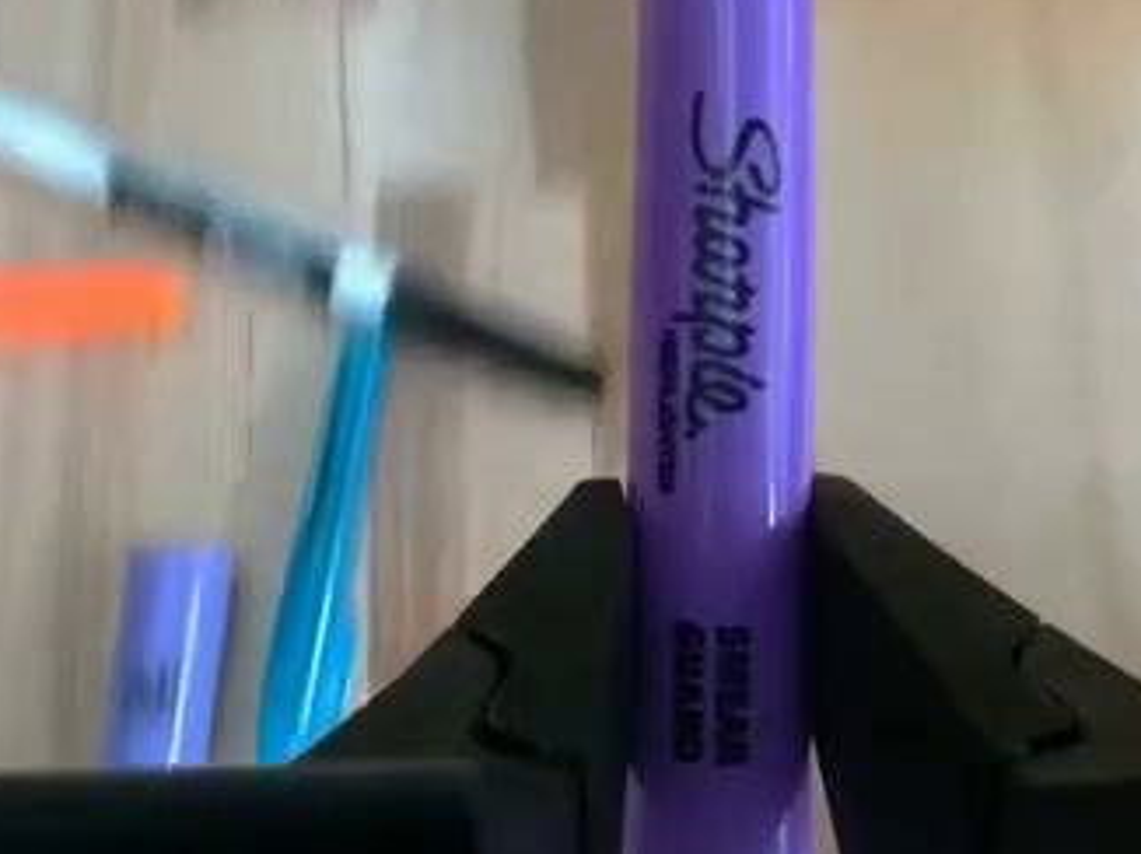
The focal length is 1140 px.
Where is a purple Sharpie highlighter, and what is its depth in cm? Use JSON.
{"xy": [722, 365], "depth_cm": 8.9}
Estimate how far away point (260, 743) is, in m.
0.206
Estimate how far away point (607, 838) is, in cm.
7.7
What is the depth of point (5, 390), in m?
0.217
